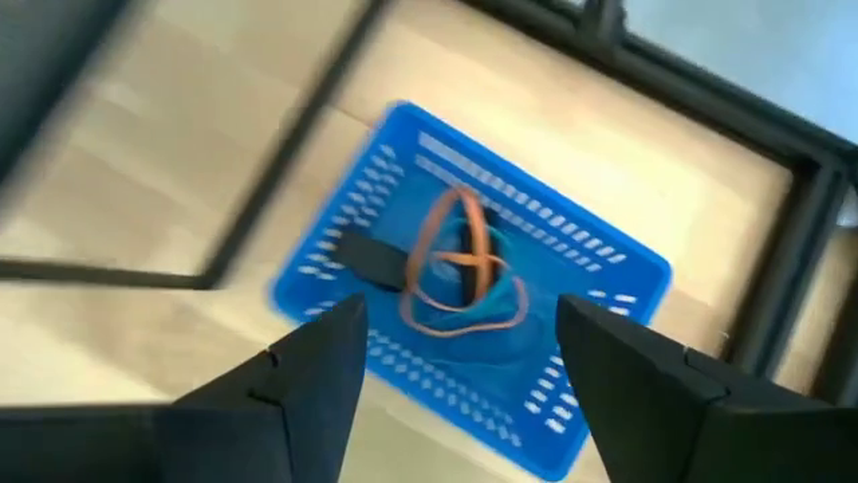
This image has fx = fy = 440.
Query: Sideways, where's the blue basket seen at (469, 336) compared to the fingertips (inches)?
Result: 0.5 inches right
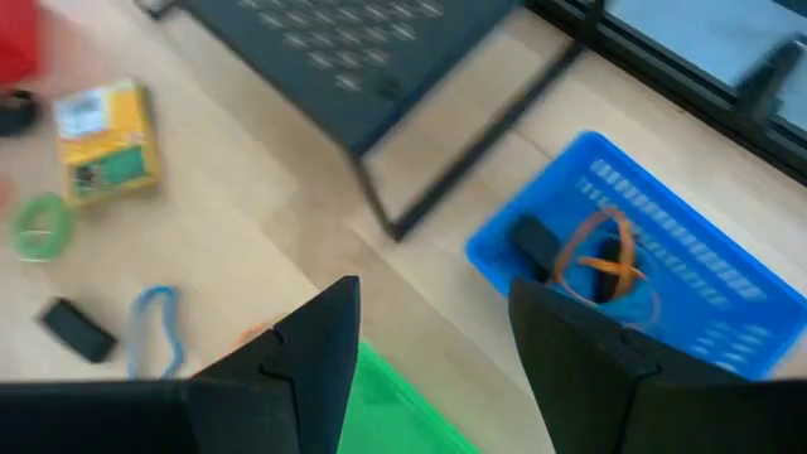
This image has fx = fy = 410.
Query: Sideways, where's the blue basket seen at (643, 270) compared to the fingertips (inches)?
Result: 5.7 inches right
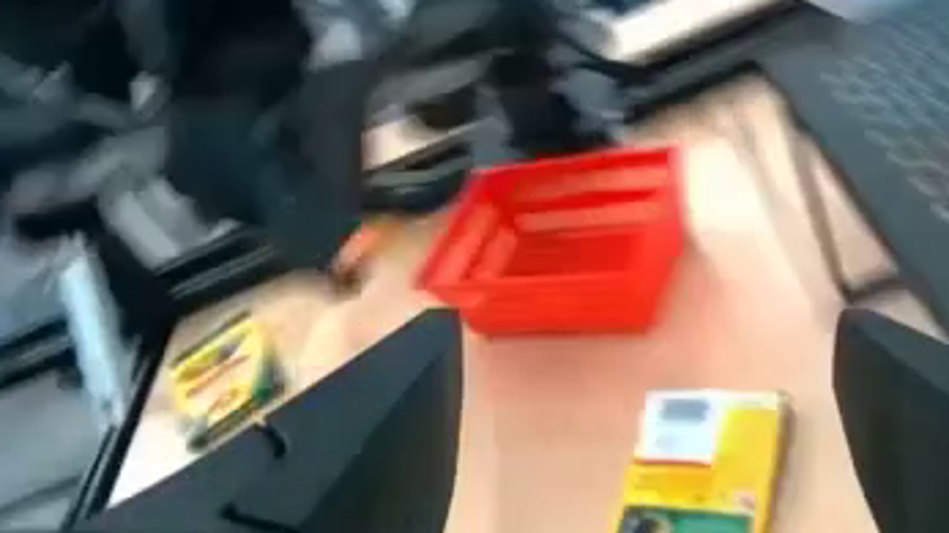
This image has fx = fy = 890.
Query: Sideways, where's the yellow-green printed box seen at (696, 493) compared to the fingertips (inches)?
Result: 1.7 inches right
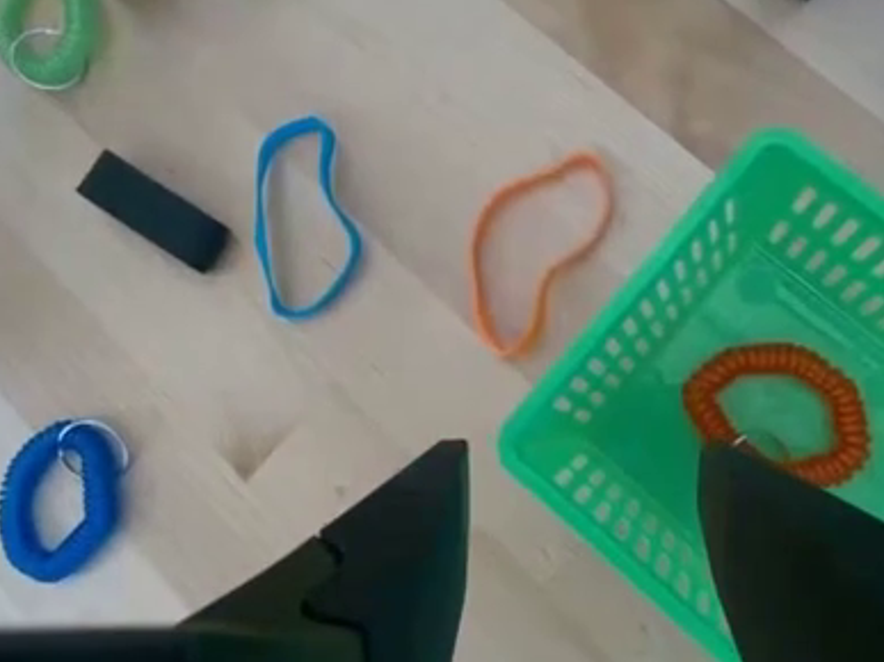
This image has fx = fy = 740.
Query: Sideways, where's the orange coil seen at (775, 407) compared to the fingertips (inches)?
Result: 2.7 inches right
